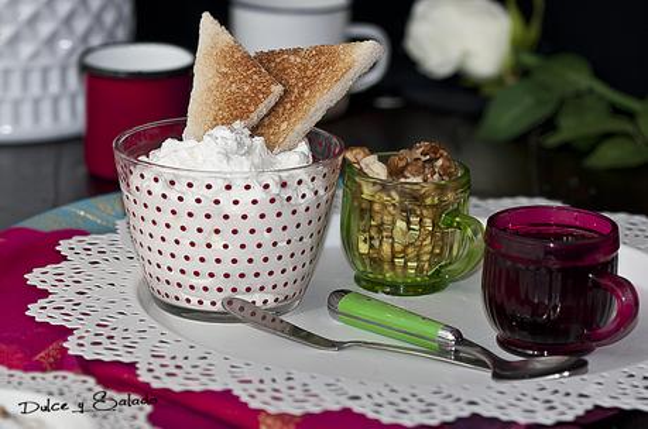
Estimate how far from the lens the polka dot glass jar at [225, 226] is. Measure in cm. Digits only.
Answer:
113.3
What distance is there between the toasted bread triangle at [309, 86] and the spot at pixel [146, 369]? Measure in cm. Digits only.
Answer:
19.6
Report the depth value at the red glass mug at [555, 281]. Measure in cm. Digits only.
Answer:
110.4
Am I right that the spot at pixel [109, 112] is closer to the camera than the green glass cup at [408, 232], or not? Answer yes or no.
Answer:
No.
